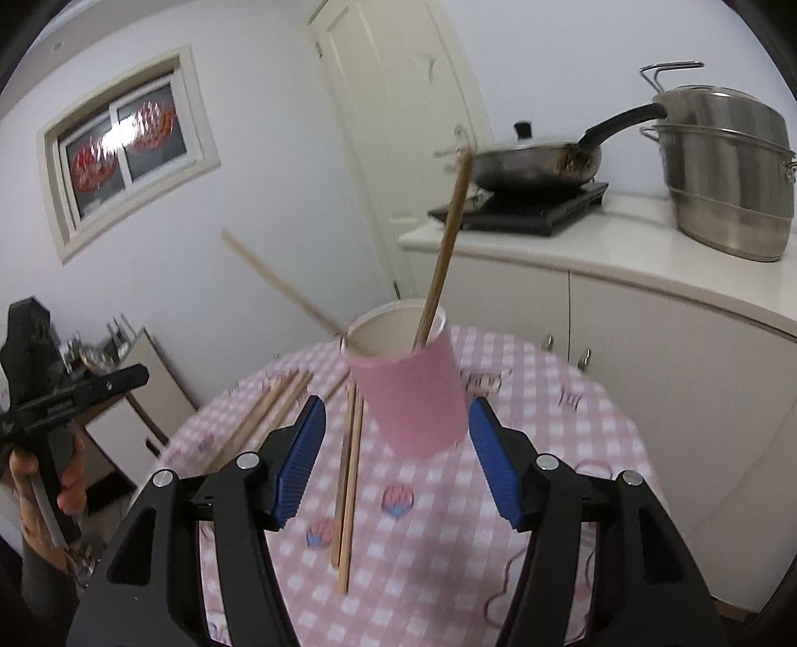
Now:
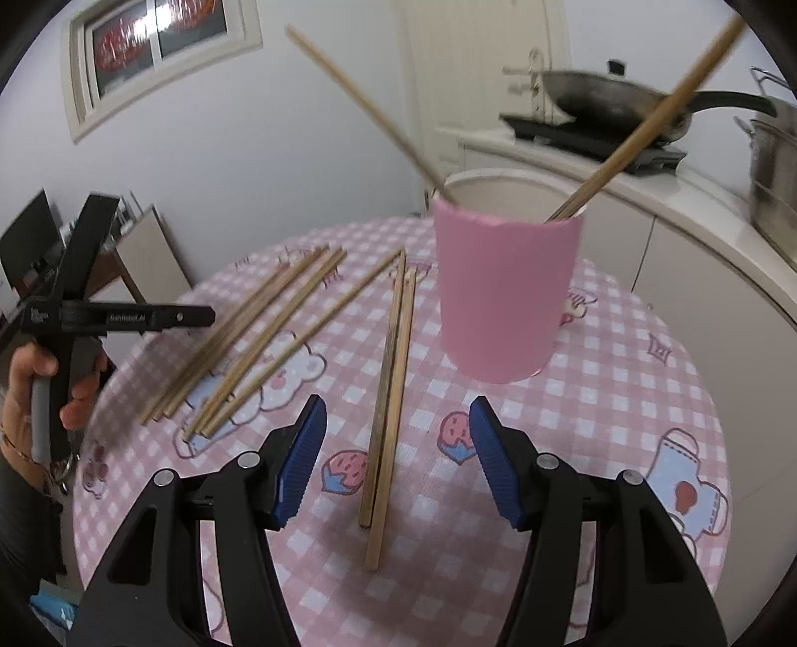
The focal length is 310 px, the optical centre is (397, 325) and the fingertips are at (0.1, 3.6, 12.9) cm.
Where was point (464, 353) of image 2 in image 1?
[393, 442]
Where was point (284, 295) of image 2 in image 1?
[269, 415]
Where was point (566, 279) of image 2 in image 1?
[455, 376]
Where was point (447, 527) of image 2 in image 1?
[391, 561]
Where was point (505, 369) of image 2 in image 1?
[429, 447]
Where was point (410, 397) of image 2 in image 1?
[361, 477]
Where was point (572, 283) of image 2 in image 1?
[490, 363]
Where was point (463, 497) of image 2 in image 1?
[400, 541]
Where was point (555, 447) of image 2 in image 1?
[468, 497]
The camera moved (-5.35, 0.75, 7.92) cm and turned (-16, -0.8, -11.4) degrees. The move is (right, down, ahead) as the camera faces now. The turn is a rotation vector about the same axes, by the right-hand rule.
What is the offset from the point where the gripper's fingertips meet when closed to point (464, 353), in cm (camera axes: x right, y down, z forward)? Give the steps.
In image 1: (393, 442)
Lens distortion: small
Corrected for the turn = (393, 442) rotated by (16, 0.8, 11.4) degrees = (384, 348)
Shift in x = 384 − 464 = -80 px
Pixels from centre = 384 − 397 = -13 px
Depth = (focal length × move right − pixels from centre × move ahead) ÷ shift = (310 × (-5.35) − (-13) × 7.92) ÷ (-80) = (-1658.5 − (-102.96)) ÷ (-80) = -1555.54 ÷ (-80) = 19.4 cm
Right of the camera = (x − centre x) × depth ÷ focal length = (464 − 397) × 19.4 ÷ 310 = 4.2 cm
Down from the camera = (y − centre y) × depth ÷ focal length = (353 − 325) × 19.4 ÷ 310 = 1.8 cm
From the fingertips = (right, down, depth) − fingertips = (4.2, 1.8, 19.4) − (0.1, 3.6, 12.9) = (4.1, -1.8, 6.5) cm
Is that point where the fingertips would close? no
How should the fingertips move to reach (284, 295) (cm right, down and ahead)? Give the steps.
In image 1: (269, 415)
Lens distortion: too large to triangulate
Depth by eye ≈ 29.0 cm
Right of the camera ≈ -11.1 cm
Down from the camera ≈ -2.9 cm
From the fingertips = (right, down, depth) − fingertips = (-11.1, -2.9, 29.0) − (0.1, 3.6, 12.9) = (-11.2, -6.5, 16.1) cm
Is that point where the fingertips would close? no
